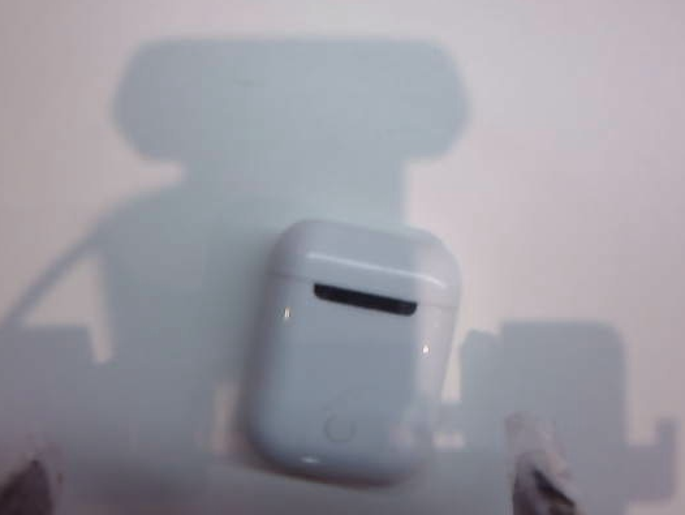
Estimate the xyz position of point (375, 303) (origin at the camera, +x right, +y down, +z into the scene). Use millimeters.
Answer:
(7, 10, 124)

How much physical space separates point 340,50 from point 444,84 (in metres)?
0.027

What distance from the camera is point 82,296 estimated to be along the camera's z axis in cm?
14.3

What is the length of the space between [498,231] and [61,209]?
0.348 feet

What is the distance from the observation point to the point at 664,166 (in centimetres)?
14.7

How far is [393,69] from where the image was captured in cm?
14.5

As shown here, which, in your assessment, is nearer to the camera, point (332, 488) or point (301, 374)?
point (301, 374)

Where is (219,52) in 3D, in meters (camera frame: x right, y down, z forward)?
(-0.030, -0.050, 0.143)

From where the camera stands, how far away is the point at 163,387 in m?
0.143

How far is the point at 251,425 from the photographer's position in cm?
12.6

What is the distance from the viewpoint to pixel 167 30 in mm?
143

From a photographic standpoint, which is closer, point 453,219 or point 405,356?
point 405,356

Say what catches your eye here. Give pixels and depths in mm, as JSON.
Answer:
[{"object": "case", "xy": [353, 348], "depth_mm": 124}]

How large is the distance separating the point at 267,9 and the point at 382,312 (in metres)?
0.079

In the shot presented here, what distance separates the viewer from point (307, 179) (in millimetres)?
144

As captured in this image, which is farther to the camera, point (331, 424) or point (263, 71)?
point (263, 71)

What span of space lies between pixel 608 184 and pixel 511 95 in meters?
0.032

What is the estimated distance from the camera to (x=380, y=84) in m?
0.145
